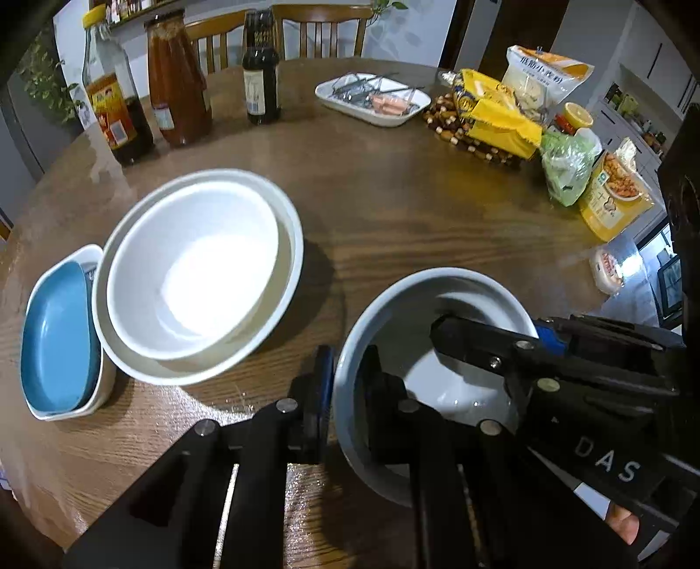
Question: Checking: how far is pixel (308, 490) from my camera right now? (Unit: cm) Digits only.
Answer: 12.6

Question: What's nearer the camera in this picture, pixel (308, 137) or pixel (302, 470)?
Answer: pixel (302, 470)

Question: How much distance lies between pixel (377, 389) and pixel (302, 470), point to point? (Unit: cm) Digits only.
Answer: 9.6

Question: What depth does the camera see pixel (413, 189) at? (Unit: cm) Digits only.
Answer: 25.1

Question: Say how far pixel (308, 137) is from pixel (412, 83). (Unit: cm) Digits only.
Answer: 32.2

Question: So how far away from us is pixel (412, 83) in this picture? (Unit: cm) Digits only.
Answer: 41.7

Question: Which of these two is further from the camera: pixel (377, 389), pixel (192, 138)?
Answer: pixel (192, 138)

